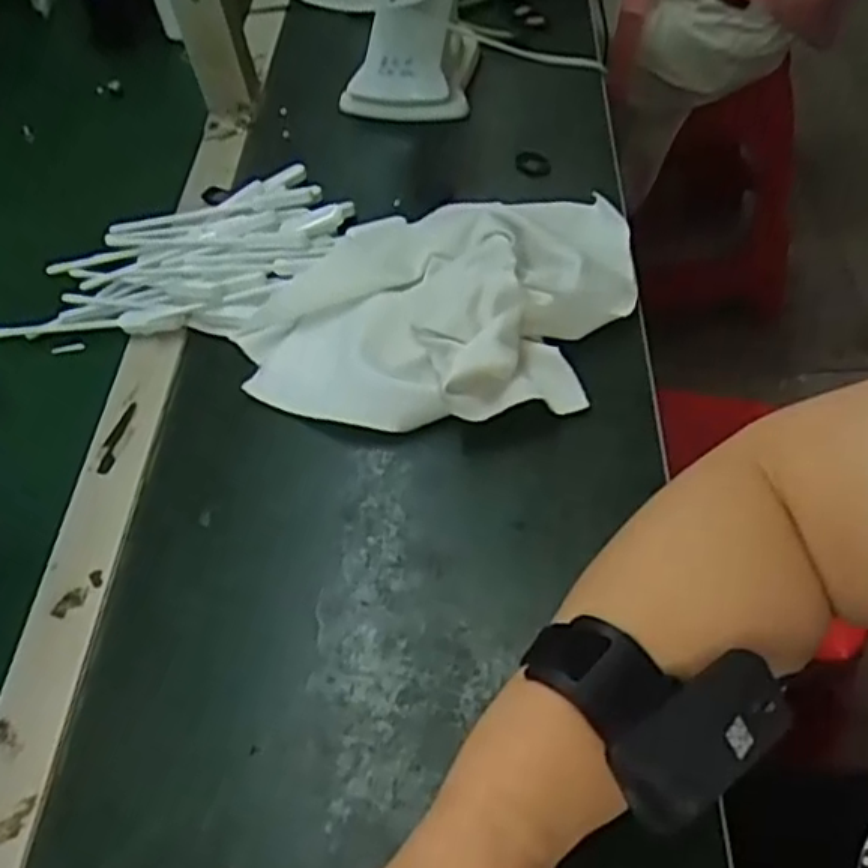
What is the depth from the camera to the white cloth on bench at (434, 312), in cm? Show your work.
Opposite edges: (231, 338), (637, 294)
Actual size across the view ≈ 25.9 cm
Size in the image = √((637 − 231)² + (338 − 294)²) = 408 px
Focal length ≈ 860 px
Depth = focal length × actual size / size in the image = 860 × 25.9 / 408 = 54.6 cm
